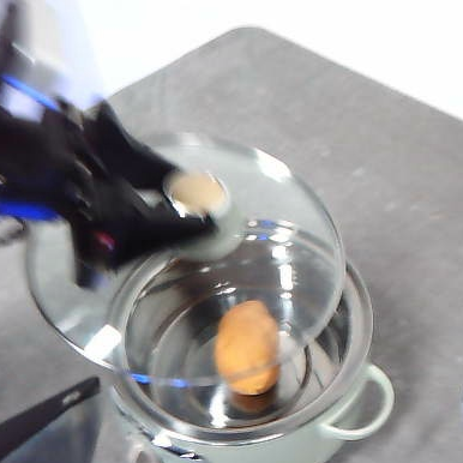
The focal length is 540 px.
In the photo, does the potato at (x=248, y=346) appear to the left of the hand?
yep

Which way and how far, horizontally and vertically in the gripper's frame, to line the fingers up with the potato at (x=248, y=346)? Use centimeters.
3.3 left; 15.9 down

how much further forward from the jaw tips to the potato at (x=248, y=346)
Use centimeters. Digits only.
32.9

